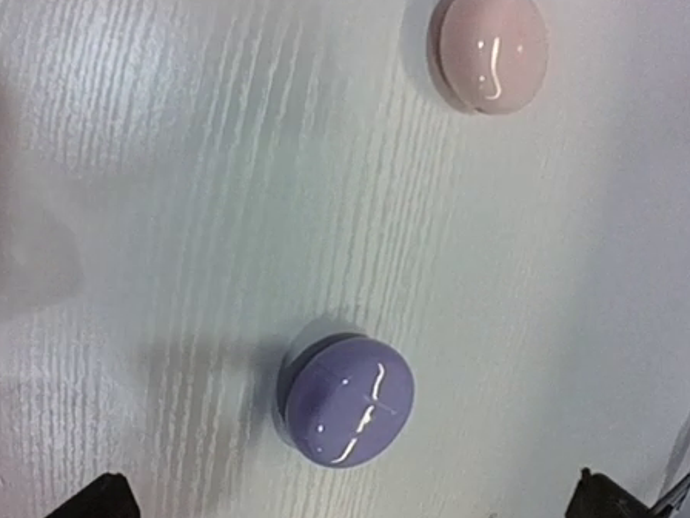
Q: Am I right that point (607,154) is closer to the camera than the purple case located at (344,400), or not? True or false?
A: False
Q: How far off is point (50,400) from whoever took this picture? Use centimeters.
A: 13.3 centimeters
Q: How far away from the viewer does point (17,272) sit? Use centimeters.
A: 12.0 centimeters
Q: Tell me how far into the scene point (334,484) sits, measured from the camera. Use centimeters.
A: 20.7 centimeters
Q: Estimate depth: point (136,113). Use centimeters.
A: 12.7 centimeters
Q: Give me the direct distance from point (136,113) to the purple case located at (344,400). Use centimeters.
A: 11.0 centimeters
